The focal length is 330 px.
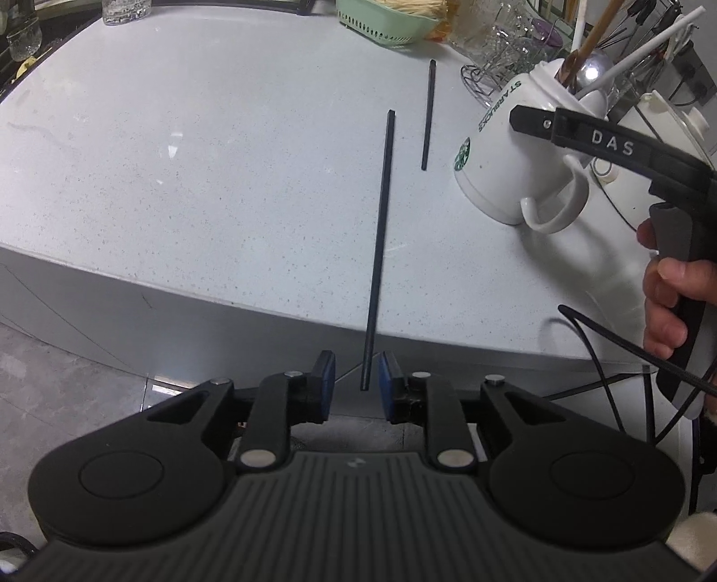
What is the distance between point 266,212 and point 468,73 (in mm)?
390

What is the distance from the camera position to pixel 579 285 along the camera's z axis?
271 mm

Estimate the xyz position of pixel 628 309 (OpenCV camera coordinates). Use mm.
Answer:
(306, 32, 291)

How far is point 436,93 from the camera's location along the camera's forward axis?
339mm

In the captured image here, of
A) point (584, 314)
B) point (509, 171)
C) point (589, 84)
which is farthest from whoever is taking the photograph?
point (584, 314)

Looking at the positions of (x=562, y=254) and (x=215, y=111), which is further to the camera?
(x=562, y=254)

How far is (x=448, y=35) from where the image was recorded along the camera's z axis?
0.432 m

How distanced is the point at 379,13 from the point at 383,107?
0.153 meters

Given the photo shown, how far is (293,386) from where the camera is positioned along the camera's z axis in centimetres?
10.0

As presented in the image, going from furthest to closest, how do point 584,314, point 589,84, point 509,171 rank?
point 584,314 → point 509,171 → point 589,84

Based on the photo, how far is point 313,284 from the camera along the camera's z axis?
0.191 meters

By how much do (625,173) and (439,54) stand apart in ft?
1.055

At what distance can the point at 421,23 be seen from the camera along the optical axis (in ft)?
1.060

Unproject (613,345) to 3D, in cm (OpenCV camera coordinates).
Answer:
(25.0, 6.3, 25.6)

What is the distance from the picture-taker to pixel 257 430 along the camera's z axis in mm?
70

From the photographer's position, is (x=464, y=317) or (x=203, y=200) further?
(x=464, y=317)

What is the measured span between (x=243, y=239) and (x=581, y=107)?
0.742 feet

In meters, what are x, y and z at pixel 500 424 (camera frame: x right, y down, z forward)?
(0.035, 0.035, 0.073)

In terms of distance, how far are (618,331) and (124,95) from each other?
0.524 m

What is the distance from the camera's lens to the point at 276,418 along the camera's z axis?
7.5 cm

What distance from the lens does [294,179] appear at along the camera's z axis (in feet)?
0.721

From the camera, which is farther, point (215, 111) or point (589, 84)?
point (215, 111)

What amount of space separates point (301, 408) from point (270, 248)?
116 millimetres
